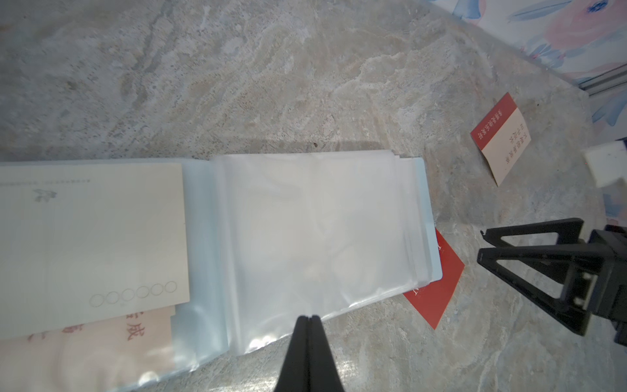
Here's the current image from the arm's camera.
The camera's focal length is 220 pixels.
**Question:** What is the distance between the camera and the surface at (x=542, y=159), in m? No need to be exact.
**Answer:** The depth is 0.40 metres.

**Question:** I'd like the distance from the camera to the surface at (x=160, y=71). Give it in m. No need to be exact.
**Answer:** Roughly 0.18 metres.

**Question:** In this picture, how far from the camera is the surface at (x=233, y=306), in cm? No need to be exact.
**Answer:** I'd say 17 centimetres.

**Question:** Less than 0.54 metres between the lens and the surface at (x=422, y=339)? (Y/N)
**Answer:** Y.

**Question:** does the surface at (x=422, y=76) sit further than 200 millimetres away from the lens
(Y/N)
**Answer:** Y.

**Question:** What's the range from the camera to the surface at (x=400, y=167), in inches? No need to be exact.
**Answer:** 10 inches or so.

